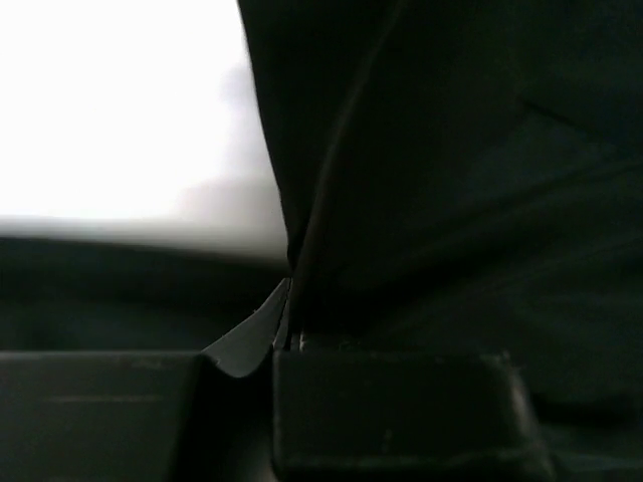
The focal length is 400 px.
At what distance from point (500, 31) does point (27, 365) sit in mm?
163

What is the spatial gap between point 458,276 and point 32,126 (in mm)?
192

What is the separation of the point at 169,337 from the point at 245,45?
0.145m

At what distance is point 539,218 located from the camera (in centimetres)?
17.7

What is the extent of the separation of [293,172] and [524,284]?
126 millimetres

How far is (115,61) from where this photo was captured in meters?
0.142

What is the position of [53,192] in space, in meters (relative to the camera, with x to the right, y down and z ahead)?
(-0.114, -0.023, 0.171)

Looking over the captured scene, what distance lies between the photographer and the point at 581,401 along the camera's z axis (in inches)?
8.48

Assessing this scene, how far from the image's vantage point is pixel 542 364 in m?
0.208

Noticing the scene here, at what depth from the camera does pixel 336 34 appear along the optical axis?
137 millimetres

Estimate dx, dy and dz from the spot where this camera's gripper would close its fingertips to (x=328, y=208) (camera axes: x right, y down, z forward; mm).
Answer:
(11, -32, 20)

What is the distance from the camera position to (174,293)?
19.7 centimetres

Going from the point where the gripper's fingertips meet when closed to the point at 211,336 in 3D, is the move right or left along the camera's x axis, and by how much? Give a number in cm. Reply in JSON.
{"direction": "left", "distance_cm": 4.8}

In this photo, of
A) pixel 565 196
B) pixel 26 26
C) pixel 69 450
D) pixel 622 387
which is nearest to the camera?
pixel 69 450

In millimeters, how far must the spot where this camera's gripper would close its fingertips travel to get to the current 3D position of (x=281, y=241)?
43

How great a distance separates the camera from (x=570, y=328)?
205mm

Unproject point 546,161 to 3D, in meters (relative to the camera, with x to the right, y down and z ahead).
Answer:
(0.098, -0.035, 0.164)

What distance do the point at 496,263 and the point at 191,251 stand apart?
0.475 ft

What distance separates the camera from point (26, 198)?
17.2 cm

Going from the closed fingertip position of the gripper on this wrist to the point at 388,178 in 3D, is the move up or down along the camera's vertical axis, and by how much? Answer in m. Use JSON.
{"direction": "up", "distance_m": 0.045}

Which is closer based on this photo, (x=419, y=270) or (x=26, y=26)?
(x=26, y=26)

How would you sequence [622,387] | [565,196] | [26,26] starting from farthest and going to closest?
[622,387], [565,196], [26,26]

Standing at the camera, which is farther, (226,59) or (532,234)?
(532,234)

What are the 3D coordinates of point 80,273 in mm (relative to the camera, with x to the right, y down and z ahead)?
(-114, 14, 192)

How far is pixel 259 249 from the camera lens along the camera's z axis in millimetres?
189

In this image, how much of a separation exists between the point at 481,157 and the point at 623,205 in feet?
0.240
